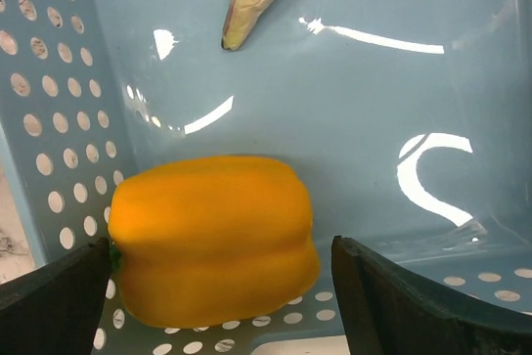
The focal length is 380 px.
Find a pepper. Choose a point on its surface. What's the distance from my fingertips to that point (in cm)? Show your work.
Where the fingertips would meet: at (222, 248), depth ≈ 14.9 cm
Pepper: at (213, 225), depth ≈ 13.9 cm
Forward = object depth - fingertip depth = 13.9 - 14.9 = -1.0 cm
Right of the fingertips ≈ -0.3 cm
Down from the fingertips ≈ -1.0 cm
Total distance = √(forward² + right² + down²) = √((-1.0)² + (-0.3)² + (-1.0)²) = 1.4 cm
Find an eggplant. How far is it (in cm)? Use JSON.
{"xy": [249, 0], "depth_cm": 16.1}
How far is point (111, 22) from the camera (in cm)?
19.4
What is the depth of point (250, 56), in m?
0.19
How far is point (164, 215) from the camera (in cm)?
13.8
